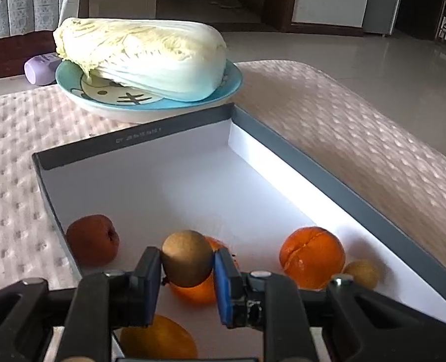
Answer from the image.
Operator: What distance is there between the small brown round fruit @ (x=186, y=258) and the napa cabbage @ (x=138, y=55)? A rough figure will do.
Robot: Around 27 centimeters.
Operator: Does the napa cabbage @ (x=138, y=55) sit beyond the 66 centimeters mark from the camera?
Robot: No.
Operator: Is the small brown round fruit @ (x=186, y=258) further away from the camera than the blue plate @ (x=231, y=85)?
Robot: No.
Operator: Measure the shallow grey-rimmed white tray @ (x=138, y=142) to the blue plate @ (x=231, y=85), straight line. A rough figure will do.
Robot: Around 15 centimeters.
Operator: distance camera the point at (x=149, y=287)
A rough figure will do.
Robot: Around 11 centimeters.
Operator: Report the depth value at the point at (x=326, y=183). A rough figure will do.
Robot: Around 25 centimeters.
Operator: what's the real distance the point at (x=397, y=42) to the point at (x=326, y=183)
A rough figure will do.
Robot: Around 354 centimeters.
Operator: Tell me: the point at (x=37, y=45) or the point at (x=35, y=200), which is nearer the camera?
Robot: The point at (x=35, y=200).
